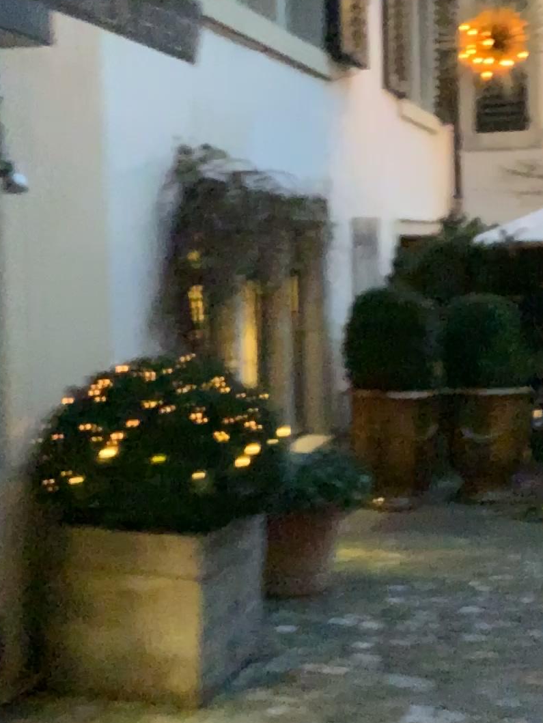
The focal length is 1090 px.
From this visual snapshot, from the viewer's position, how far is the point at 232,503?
12.1 feet

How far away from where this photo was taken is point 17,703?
3627 millimetres

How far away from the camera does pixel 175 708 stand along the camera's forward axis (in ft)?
11.8

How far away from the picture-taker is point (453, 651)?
413 centimetres

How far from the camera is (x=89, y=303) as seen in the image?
4.29 m

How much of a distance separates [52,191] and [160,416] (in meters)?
0.98

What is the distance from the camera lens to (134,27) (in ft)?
9.36

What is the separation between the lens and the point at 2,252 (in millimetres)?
3703

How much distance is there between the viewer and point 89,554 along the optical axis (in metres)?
3.72

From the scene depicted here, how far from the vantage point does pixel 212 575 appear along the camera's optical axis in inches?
148

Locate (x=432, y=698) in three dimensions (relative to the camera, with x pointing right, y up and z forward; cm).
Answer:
(54, -112, 367)

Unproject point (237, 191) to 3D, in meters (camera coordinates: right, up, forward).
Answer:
(-0.15, 0.75, 4.79)

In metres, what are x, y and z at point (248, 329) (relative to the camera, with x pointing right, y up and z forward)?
(-0.10, 0.14, 4.89)
